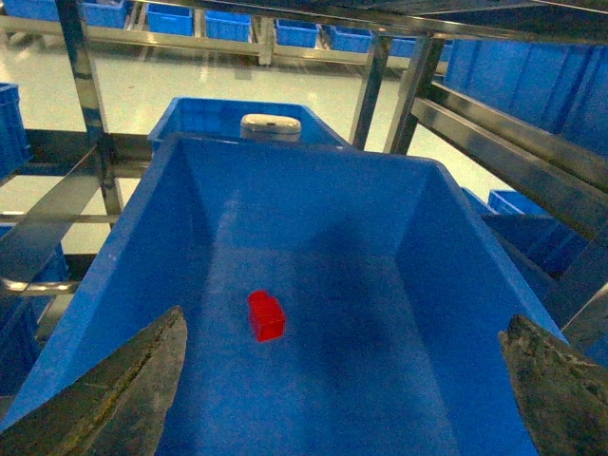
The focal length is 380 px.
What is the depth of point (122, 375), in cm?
7.2
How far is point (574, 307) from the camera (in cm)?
41.0
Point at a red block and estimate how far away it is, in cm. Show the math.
Location: (267, 316)
Edges: (259, 290), (274, 339)
Size in pixels = sqrt((274 - 259)**2 + (339 - 290)**2) = 51 px
True size ~ 6.3 cm
Distance = focal length * true size / size in pixels = 380 * 6.3 / 51 = 46.9 cm
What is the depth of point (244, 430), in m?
0.373
